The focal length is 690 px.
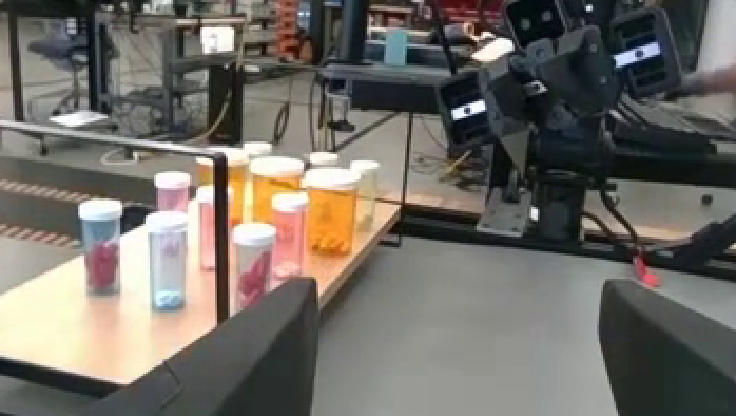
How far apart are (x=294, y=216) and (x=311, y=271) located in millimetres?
52

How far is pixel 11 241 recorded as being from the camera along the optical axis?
2.339 m

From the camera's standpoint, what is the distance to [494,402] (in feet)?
1.344

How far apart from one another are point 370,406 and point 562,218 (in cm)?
38.0

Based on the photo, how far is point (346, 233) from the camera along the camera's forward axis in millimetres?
581

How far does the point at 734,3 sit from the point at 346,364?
4069 mm

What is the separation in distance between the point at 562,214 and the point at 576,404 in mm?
332

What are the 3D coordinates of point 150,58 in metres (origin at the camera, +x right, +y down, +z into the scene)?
(-1.247, -0.865, 3.967)

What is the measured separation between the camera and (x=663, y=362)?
84 mm

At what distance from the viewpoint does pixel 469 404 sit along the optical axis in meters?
0.408

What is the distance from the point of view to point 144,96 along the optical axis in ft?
12.678

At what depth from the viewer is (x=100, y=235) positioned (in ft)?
1.559

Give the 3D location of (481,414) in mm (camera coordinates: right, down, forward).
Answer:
(67, 120, 399)

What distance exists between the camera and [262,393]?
0.077 metres

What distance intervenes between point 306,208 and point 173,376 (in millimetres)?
455

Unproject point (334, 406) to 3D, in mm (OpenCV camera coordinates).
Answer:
(-20, 118, 412)

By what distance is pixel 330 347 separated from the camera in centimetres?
47.5
